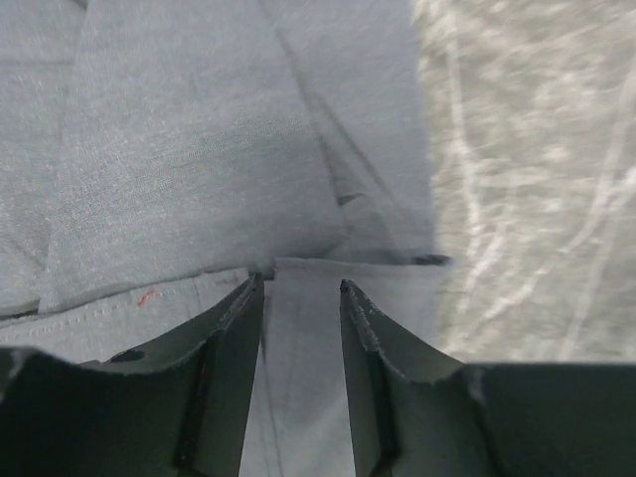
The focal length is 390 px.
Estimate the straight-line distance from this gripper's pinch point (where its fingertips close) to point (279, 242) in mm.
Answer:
57

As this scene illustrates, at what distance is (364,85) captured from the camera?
8.28 inches

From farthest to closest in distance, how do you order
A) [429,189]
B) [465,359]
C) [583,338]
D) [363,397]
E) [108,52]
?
[583,338] > [465,359] > [429,189] > [108,52] > [363,397]

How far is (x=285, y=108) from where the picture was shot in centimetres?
20.0

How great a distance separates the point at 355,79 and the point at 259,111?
0.181 feet

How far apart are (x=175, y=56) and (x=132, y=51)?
1.8 centimetres

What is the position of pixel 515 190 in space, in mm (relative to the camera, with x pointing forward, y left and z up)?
(252, -129, 33)

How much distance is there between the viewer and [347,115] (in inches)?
8.28

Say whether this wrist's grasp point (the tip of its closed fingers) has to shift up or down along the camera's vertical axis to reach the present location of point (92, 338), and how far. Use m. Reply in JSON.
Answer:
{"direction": "down", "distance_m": 0.027}

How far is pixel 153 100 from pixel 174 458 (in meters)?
0.163

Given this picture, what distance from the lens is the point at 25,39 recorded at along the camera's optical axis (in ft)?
0.535

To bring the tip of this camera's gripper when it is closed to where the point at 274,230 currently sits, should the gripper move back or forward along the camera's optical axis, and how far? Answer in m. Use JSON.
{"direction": "forward", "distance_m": 0.052}

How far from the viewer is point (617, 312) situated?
30.0cm

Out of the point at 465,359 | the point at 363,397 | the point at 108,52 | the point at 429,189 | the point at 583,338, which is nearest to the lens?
the point at 363,397

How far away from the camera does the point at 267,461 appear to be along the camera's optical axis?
204mm

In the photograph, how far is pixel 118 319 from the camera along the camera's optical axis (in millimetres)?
182

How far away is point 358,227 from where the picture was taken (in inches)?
8.76

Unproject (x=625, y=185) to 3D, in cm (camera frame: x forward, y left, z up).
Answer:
(28.1, -22.6, 4.1)

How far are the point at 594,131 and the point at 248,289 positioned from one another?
0.881 feet

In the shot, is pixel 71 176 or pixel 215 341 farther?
pixel 71 176

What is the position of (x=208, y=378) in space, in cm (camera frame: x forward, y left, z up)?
(7.7, 2.2, -2.7)

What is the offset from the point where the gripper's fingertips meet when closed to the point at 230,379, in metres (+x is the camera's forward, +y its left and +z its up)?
(-0.054, 0.015, -0.016)

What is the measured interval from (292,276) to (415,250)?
0.270 ft

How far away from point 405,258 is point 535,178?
10.7cm

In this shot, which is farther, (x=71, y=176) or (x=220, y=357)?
(x=71, y=176)

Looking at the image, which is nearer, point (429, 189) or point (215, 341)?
point (215, 341)

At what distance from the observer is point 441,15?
0.711 feet
